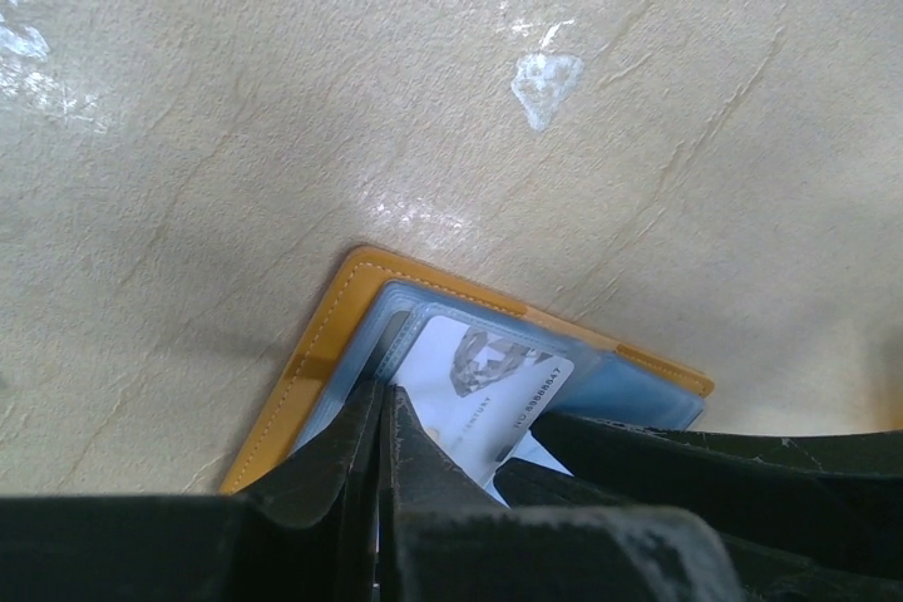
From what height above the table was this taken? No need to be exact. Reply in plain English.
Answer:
The camera is 115 mm above the table.
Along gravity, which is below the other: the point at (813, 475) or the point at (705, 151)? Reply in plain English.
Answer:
Of the point at (813, 475) and the point at (705, 151), the point at (705, 151) is lower.
